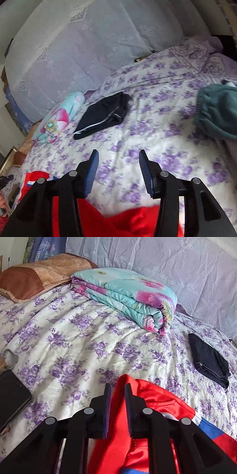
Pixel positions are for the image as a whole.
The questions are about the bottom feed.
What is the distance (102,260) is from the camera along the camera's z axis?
66.2 cm

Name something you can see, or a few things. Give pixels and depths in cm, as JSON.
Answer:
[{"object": "brown pillow", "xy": [37, 276], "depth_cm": 32.2}, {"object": "purple-flowered bed", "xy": [78, 337], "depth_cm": 28.7}, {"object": "folded floral quilt", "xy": [128, 296], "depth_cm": 41.0}]

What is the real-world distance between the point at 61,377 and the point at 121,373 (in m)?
0.12

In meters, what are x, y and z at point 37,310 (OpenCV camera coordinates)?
(-0.232, -0.130, 0.288)

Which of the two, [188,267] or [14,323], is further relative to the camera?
[188,267]

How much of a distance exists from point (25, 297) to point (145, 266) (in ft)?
2.19

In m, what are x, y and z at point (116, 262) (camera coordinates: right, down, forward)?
(-0.012, -0.609, 0.649)

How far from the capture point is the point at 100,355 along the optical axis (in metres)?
0.27

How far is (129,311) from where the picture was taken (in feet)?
1.38

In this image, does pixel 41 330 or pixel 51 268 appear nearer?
pixel 41 330

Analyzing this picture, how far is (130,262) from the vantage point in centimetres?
63.1

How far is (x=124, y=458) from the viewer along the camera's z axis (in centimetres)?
12.2

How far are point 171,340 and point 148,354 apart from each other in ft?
0.64

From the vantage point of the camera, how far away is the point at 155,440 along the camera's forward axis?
0.158 ft

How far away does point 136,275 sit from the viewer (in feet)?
1.90

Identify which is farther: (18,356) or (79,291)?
(79,291)

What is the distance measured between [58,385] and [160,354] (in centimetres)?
27.6

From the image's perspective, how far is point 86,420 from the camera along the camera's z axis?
0.07 m
